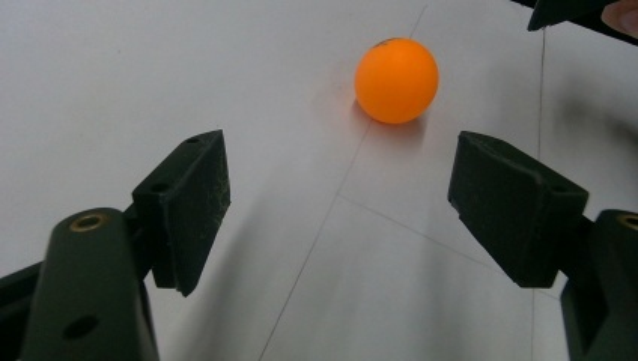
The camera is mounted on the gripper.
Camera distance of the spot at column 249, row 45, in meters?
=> Roughly 0.188 meters.
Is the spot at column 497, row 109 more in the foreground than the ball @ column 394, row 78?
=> No.
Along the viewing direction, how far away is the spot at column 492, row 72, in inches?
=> It's 8.6 inches away.
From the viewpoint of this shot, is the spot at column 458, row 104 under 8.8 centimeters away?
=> No.
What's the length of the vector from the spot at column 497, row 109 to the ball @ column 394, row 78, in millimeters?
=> It's about 93 millimeters.
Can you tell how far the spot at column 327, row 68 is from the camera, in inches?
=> I'd estimate 7.5 inches.
